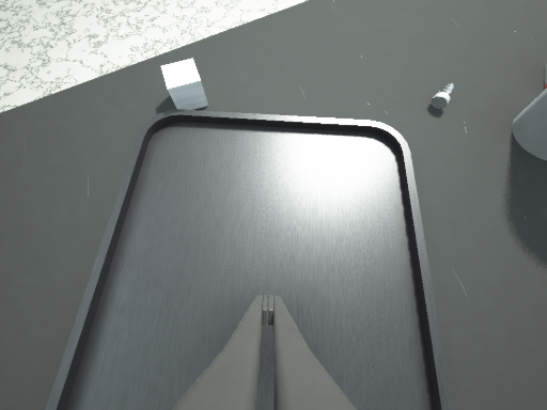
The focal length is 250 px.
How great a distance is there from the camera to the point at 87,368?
16.4cm

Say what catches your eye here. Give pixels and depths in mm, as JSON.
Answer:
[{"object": "tray", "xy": [248, 237], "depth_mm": 198}, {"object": "block", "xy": [185, 84], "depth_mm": 223}, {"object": "bolt", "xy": [442, 97], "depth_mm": 240}]

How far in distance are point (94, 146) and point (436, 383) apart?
0.331 metres

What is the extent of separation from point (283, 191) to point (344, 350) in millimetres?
127

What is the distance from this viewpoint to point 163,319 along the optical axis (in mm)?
175

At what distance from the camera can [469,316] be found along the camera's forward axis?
0.180 metres

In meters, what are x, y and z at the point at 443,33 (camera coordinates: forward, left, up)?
(0.296, -0.205, 0.207)

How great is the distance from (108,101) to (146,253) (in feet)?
0.567

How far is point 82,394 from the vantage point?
0.521 ft

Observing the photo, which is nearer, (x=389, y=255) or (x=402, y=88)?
(x=389, y=255)

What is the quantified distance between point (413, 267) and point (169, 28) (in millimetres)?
1939

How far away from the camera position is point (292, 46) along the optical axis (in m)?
0.286

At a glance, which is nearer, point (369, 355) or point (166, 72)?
point (369, 355)

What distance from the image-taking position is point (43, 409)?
6.24 inches

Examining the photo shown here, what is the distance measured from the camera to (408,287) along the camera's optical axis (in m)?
0.184

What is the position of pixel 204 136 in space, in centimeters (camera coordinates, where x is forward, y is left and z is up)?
(23.5, 6.6, 6.6)

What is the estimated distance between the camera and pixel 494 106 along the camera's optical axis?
25.4 cm

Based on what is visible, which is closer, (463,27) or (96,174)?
(96,174)
